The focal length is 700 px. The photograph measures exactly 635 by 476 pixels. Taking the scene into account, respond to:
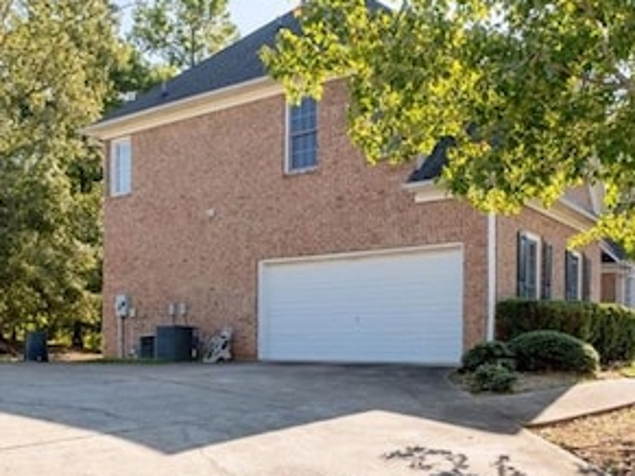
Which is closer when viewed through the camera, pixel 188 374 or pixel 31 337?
pixel 188 374

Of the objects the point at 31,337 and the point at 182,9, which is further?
the point at 182,9

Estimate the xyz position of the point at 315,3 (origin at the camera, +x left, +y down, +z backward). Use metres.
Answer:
(-0.01, -2.22, -6.81)

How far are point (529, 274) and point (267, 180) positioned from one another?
5812 millimetres

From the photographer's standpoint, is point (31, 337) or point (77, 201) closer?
point (31, 337)

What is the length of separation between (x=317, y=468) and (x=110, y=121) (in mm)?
14762

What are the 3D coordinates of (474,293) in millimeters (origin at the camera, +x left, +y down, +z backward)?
(-2786, 982, -12064)

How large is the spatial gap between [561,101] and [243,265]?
10.3m

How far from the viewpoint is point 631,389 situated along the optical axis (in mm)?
9450

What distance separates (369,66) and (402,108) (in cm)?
48

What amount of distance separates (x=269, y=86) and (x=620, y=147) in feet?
33.2

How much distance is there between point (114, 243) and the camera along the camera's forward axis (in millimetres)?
18202

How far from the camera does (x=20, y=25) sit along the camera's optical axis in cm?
2326

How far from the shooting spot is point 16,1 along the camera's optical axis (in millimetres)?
23643

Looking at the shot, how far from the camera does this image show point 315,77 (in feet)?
23.3

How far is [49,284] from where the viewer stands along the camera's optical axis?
21689 millimetres

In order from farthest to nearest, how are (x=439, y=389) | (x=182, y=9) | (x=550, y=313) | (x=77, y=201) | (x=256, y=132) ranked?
1. (x=182, y=9)
2. (x=77, y=201)
3. (x=256, y=132)
4. (x=550, y=313)
5. (x=439, y=389)

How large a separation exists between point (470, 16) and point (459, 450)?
387 cm

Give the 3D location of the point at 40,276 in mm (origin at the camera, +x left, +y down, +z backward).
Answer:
(7992, 1153, -21288)

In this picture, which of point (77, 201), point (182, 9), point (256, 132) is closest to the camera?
point (256, 132)

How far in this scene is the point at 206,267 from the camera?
16.1 metres

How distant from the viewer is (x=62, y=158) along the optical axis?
22.9 meters

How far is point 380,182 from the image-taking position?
13.4m
